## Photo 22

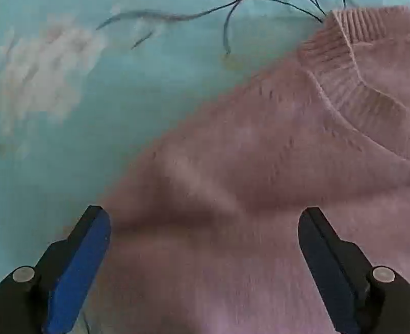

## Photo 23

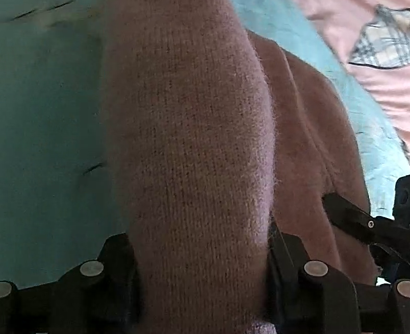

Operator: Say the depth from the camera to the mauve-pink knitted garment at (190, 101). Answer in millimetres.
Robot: Roughly 96 mm.
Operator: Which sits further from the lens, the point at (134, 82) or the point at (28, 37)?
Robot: The point at (28, 37).
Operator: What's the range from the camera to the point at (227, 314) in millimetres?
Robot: Roughly 84 mm.
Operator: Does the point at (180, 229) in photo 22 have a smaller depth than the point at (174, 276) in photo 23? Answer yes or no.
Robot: No.
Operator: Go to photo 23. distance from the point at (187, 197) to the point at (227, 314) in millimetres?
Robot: Roughly 36 mm.
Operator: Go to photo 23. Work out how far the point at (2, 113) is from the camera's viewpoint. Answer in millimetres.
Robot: Roughly 151 mm.
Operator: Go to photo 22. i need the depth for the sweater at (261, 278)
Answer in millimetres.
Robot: Roughly 142 mm.
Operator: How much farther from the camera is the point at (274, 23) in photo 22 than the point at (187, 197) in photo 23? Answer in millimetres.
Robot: 89 mm.
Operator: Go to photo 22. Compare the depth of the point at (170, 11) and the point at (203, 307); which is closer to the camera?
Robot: The point at (203, 307).
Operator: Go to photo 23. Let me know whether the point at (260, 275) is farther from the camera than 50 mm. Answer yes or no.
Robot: Yes.
